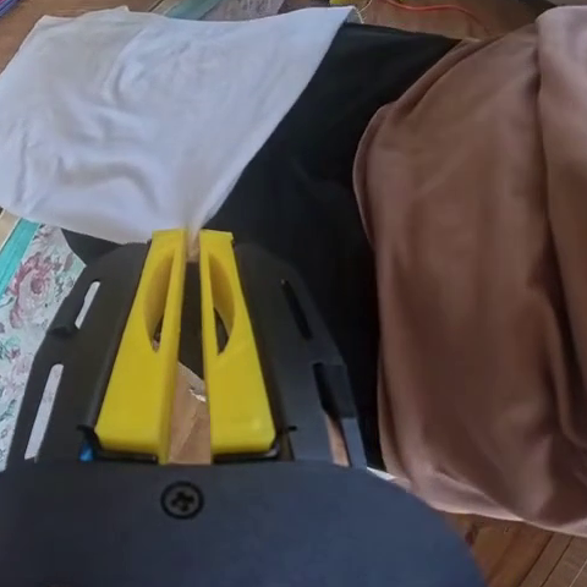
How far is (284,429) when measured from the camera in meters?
0.07

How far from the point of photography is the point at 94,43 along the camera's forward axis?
1.252 feet

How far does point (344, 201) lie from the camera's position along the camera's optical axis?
294mm

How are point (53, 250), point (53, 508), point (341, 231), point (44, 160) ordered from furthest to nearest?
point (53, 250) > point (44, 160) > point (341, 231) > point (53, 508)

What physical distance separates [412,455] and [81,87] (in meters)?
0.57

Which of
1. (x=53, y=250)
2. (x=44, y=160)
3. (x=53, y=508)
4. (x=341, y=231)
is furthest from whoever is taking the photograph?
(x=53, y=250)

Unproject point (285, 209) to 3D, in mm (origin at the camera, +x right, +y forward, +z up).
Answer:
(-6, 297, 72)

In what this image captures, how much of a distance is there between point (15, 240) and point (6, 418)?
36.1 centimetres

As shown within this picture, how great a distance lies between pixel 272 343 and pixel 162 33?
1.667ft

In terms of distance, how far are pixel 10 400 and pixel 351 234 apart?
61.8 cm

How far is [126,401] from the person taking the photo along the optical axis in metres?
0.07

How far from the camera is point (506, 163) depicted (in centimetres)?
18.1

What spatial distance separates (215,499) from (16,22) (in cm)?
94.6

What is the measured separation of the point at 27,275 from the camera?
0.42 meters

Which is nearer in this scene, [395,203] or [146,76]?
[395,203]

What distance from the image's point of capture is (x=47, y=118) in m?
0.36

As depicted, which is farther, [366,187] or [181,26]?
[181,26]

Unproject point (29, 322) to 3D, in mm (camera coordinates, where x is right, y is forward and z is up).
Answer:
(-418, 457, -65)

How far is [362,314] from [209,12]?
2.117 ft

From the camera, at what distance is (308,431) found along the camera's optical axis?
70 mm

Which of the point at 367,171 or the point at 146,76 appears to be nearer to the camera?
the point at 367,171

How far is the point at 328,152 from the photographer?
0.31 metres

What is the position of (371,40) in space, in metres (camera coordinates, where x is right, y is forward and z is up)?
(0.097, 0.302, 0.252)
